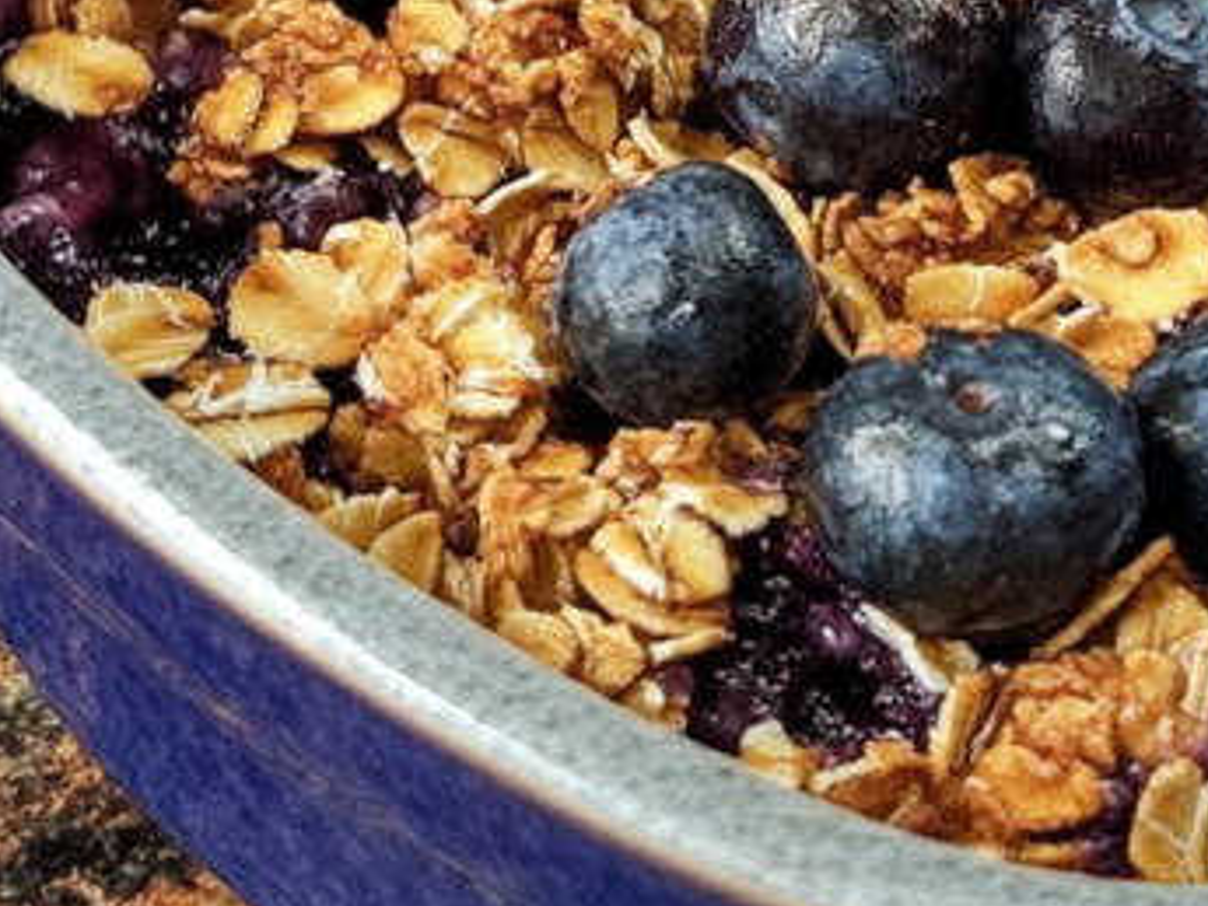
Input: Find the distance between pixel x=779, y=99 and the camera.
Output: 26.1 centimetres
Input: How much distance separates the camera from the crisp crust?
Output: 27.0 centimetres
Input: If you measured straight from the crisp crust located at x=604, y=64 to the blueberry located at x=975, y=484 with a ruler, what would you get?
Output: 4.2 centimetres
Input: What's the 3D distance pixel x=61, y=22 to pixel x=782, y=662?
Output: 6.1 centimetres
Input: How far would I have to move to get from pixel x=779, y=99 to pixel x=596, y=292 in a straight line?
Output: 1.6 centimetres
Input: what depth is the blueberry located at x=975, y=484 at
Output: 24.0 centimetres
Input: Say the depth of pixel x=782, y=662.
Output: 24.6 centimetres
